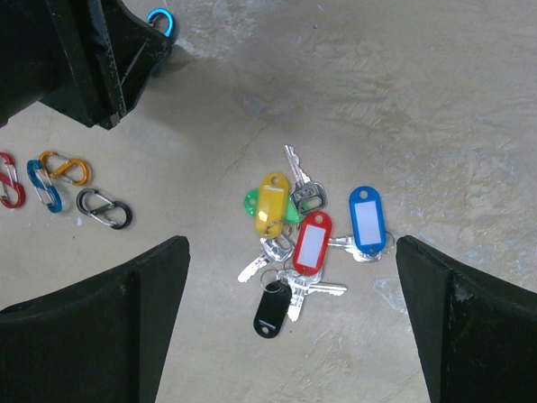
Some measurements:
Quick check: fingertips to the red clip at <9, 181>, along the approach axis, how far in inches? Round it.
Approx. 5 inches
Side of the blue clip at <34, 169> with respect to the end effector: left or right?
Left
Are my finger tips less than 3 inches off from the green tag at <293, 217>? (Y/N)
N
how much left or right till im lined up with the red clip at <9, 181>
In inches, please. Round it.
Left 10 inches
